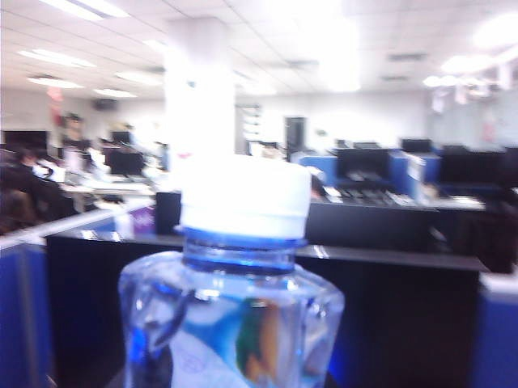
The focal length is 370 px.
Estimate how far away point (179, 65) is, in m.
4.702
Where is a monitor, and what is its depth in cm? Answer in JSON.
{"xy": [354, 161], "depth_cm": 353.8}
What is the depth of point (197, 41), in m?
4.648
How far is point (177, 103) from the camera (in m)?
4.747
